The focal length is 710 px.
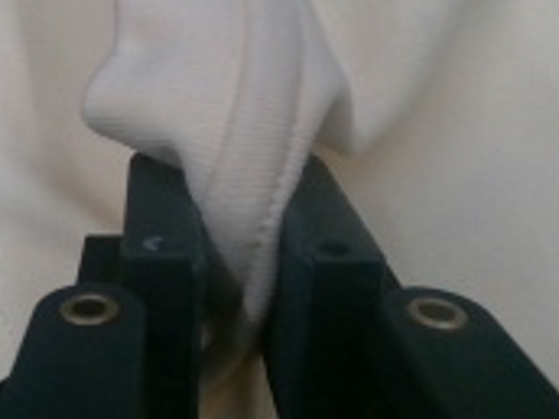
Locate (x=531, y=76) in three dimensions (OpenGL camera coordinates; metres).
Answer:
(0.052, 0.029, -0.159)

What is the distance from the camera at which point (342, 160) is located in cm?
14.9

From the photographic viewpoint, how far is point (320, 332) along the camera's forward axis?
0.08 meters

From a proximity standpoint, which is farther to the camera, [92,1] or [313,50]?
[92,1]

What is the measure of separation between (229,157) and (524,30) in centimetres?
10.3

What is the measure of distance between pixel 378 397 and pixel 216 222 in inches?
1.08

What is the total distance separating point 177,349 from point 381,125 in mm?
83

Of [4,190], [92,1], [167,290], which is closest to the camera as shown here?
[167,290]

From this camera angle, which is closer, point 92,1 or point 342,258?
point 342,258

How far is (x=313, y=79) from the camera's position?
9.5cm

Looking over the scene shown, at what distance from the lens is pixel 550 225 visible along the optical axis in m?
0.14

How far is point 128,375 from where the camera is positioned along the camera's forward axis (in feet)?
0.20

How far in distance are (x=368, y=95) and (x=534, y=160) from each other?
0.03 metres

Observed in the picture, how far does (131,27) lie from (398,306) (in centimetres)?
5.1

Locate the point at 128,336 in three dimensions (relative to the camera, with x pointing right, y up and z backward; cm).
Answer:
(-1.4, -1.2, -6.7)

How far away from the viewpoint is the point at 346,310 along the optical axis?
0.08 metres

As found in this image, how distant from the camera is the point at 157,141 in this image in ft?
0.30

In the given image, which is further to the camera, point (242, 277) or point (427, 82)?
point (427, 82)

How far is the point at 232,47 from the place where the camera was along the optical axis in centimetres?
9.3

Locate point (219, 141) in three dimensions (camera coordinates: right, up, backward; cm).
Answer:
(-0.8, 0.9, -9.0)

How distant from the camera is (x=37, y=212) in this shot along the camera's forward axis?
0.403 feet

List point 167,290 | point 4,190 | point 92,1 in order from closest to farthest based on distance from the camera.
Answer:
1. point 167,290
2. point 4,190
3. point 92,1

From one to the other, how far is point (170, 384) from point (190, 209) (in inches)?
0.81
